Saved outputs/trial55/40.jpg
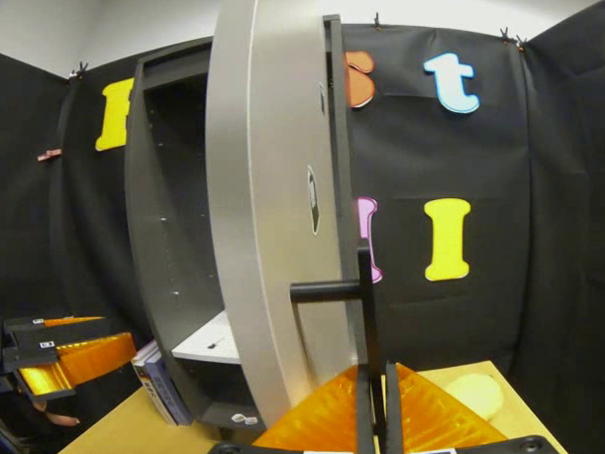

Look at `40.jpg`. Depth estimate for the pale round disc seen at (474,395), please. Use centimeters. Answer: 51.0
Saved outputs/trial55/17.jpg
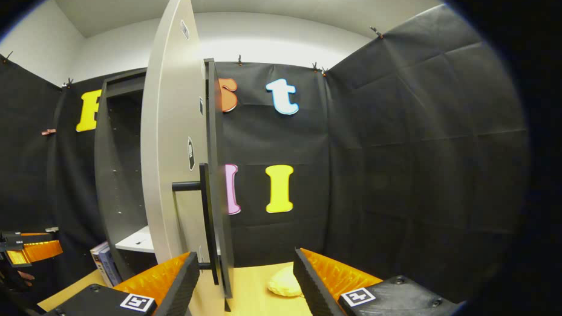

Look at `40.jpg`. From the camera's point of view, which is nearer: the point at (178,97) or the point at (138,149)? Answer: point at (138,149)
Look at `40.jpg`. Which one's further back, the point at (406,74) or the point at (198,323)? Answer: point at (406,74)
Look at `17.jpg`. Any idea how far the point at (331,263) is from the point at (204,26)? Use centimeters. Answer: 160.7
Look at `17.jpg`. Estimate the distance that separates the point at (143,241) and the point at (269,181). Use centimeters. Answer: 69.1
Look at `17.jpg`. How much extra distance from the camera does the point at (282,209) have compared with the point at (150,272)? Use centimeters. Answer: 93.9
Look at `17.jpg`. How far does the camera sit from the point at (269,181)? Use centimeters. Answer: 100.5
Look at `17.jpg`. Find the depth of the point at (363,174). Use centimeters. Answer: 93.5
